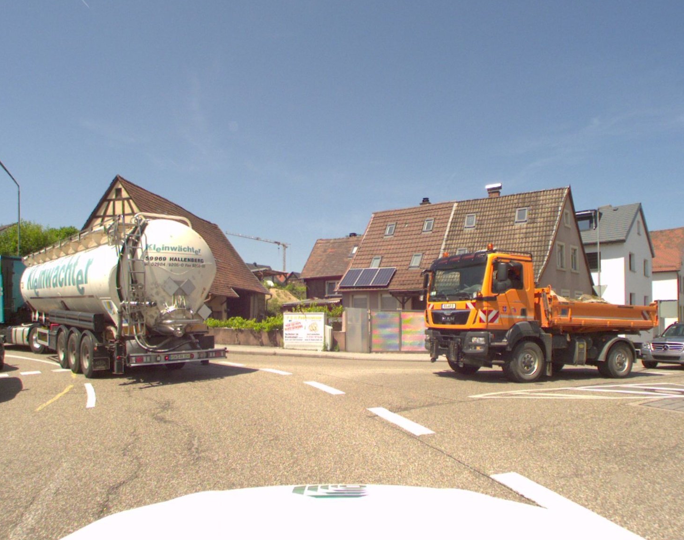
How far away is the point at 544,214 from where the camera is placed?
24.2 metres

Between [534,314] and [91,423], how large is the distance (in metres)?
9.77

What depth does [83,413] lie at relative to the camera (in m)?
7.05

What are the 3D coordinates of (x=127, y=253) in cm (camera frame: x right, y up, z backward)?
(-448, 33, -937)

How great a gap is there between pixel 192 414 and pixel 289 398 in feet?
5.80

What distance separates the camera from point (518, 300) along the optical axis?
1058 centimetres

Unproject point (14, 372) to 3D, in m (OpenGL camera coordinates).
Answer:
(-9.27, -2.86, -12.28)

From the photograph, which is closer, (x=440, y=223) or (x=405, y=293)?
(x=405, y=293)

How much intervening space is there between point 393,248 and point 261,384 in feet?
61.2

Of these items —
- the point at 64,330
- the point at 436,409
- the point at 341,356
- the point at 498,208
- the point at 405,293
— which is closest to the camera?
the point at 436,409

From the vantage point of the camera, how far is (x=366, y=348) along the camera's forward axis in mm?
19336

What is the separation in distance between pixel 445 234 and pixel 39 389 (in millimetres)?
21116

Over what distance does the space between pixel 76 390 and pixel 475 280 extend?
391 inches

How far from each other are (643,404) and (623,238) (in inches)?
1001

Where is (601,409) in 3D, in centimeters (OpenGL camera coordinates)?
(410, -220, -724)

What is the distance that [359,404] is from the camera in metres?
7.21

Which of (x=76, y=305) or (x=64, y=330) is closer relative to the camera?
(x=76, y=305)

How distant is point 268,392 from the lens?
8.40 metres

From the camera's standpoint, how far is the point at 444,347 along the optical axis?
36.9 ft

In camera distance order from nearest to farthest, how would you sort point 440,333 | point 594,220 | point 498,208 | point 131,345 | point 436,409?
1. point 436,409
2. point 131,345
3. point 440,333
4. point 498,208
5. point 594,220

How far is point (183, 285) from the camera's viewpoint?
9787 millimetres

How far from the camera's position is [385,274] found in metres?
25.4

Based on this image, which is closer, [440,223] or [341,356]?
[341,356]
